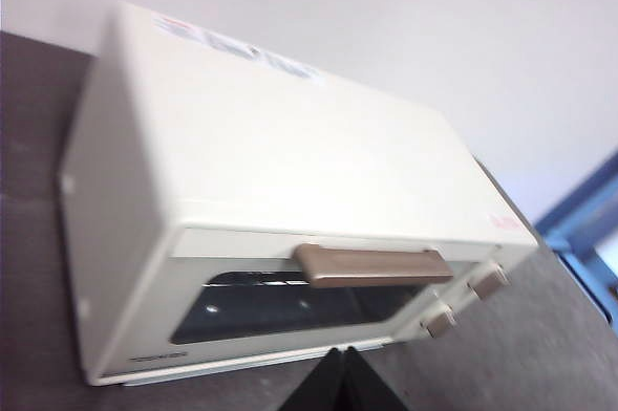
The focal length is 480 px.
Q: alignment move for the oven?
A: 3.3cm left, then 0.7cm up.
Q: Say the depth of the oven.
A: 31.2cm.
